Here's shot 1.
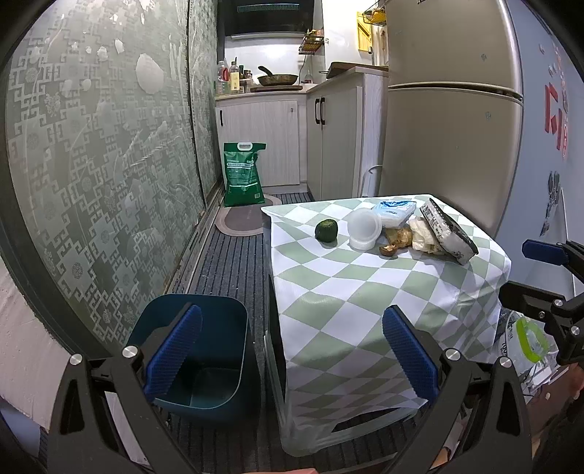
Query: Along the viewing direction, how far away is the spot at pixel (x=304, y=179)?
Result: 154.4 cm.
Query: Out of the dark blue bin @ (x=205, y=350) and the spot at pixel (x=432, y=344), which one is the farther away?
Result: The dark blue bin @ (x=205, y=350).
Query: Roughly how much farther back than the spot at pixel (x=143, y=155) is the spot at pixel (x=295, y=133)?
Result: 85.1 cm.
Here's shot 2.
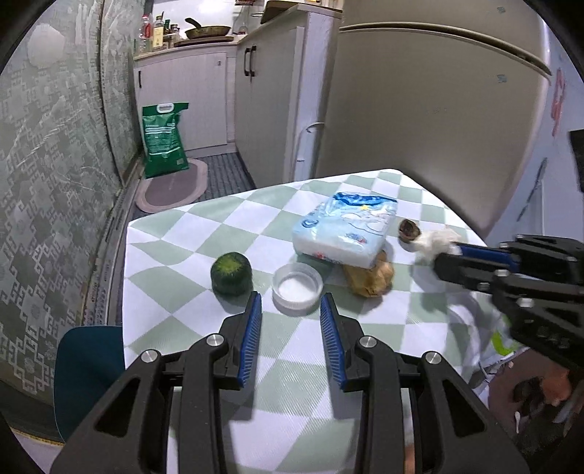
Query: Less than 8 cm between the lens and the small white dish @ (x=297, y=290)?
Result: No.
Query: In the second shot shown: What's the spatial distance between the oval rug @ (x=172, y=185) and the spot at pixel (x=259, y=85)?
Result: 67.4 cm.
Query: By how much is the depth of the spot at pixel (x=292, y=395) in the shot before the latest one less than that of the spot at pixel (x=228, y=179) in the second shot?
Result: 93.3 cm.
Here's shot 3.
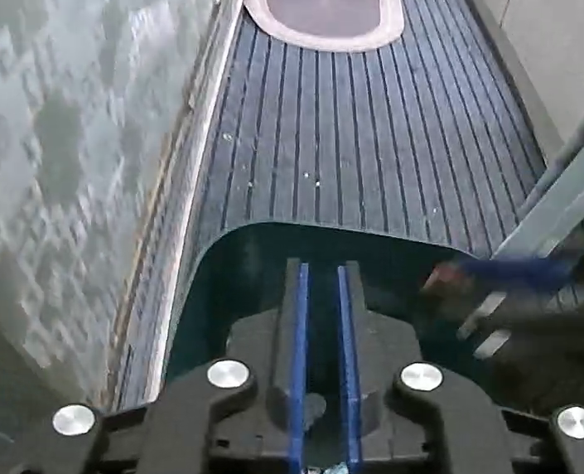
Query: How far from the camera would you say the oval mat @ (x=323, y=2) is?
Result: 109.9 cm.
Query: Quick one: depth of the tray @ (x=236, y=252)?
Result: 36.0 cm.
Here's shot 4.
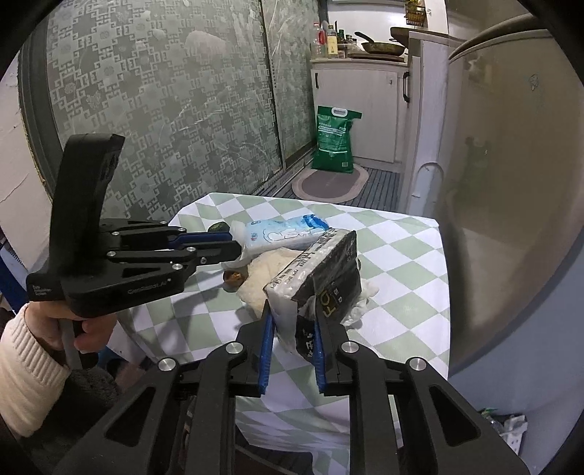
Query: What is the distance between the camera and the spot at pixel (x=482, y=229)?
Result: 16.5 cm.
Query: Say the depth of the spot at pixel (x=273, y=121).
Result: 94.8 cm.
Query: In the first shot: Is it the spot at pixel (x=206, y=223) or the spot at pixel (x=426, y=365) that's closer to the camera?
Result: The spot at pixel (x=426, y=365).
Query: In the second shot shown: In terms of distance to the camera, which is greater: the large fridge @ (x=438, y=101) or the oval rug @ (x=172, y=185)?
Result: The oval rug.
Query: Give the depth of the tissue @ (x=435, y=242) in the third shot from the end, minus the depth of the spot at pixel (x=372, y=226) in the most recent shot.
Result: -10.6 cm.
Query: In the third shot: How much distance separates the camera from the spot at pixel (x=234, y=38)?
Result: 96.1 cm.
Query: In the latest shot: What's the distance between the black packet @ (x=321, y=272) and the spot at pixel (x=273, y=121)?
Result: 103.6 cm.
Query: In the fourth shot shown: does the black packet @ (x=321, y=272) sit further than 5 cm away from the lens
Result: Yes.
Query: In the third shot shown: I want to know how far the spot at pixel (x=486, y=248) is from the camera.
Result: 72.5 cm.
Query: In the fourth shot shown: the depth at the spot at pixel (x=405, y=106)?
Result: 97.6 cm.
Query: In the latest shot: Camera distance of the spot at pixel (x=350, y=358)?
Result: 7.1 cm.
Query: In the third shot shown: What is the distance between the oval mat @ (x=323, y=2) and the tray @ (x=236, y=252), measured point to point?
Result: 93.1 cm.
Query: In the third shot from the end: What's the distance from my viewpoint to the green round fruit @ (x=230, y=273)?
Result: 12.2 cm.
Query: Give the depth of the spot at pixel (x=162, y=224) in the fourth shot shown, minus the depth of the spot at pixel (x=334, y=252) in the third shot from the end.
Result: 6.0 cm.
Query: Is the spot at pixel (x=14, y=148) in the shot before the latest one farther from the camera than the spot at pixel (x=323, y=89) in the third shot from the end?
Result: No.
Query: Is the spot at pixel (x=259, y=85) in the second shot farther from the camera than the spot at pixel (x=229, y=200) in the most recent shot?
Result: Yes.
